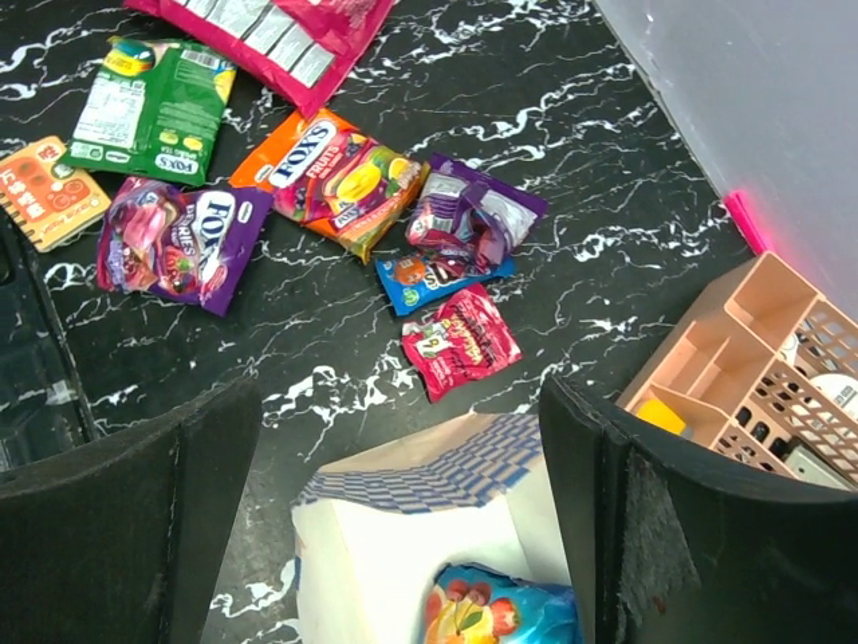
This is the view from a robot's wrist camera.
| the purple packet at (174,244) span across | 13.7 centimetres |
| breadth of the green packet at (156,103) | 12.6 centimetres |
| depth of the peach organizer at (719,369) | 52.2 centimetres |
